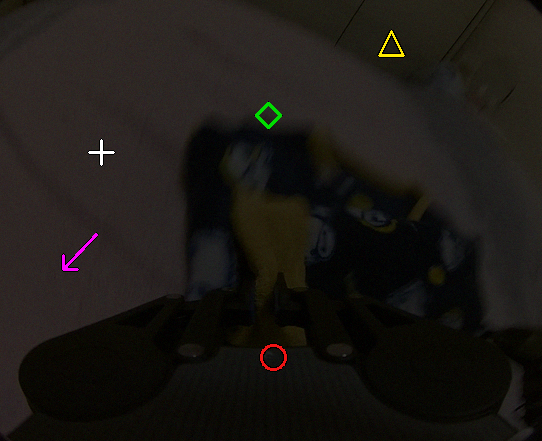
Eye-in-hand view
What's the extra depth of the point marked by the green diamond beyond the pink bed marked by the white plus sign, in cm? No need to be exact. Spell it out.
fifteen centimetres
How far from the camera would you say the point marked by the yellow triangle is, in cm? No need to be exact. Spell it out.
one hundred forty-five centimetres
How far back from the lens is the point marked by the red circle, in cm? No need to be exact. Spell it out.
six centimetres
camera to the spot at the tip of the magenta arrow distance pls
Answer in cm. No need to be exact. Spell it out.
thirteen centimetres
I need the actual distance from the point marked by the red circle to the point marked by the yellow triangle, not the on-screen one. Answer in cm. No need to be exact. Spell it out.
two hundred twenty-three centimetres
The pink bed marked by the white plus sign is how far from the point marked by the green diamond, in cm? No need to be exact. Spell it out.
twenty-three centimetres
